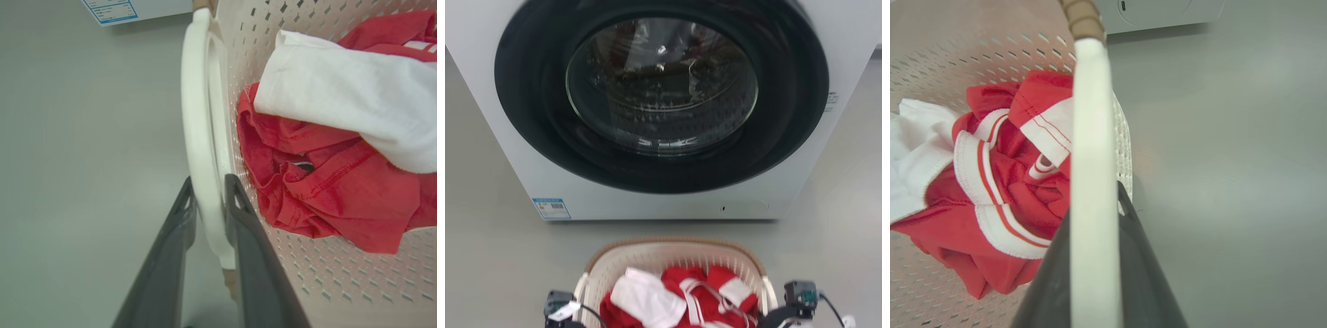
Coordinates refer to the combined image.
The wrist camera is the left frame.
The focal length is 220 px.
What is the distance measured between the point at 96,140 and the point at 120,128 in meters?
0.043

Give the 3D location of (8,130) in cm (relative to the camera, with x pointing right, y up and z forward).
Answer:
(-36.1, 5.8, 36.2)

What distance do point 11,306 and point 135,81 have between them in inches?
16.45

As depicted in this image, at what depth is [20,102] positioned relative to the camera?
0.367 meters

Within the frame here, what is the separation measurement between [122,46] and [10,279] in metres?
0.417

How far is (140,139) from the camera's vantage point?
0.324m

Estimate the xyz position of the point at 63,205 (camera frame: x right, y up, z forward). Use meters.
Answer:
(-0.242, -0.064, 0.334)

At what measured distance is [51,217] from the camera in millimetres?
337

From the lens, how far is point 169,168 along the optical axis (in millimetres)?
316

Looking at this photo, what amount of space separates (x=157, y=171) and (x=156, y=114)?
0.082m

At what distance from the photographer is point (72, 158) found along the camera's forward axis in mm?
337

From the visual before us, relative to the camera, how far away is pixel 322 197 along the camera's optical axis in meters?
0.181

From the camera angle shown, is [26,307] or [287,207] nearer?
[287,207]

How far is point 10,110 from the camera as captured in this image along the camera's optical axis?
0.366 meters

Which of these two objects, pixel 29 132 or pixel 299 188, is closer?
pixel 299 188

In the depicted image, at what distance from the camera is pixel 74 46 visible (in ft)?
1.161

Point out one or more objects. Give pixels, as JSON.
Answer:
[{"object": "white cloth", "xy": [364, 104]}]
